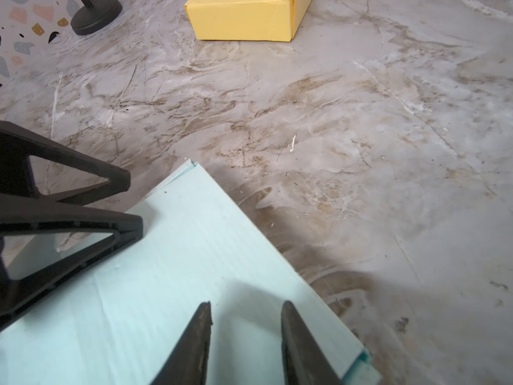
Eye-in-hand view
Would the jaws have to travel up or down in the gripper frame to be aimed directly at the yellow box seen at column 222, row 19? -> Up.
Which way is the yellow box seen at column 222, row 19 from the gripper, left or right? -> Left.
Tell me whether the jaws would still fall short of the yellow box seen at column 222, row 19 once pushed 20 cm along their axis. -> Yes.
